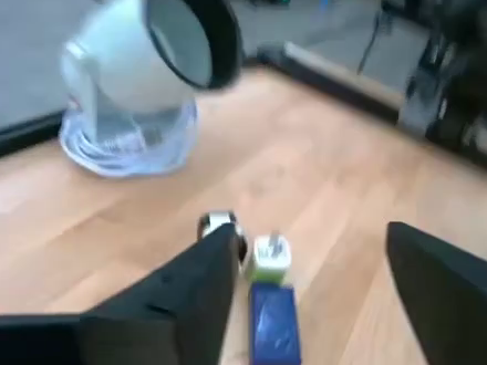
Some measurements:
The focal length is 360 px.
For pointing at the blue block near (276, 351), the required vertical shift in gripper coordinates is down.
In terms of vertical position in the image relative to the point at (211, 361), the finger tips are further up.
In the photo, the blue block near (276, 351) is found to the left of the gripper.
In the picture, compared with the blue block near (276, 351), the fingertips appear higher.
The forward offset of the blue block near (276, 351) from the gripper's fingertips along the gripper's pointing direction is 9.1 centimeters.
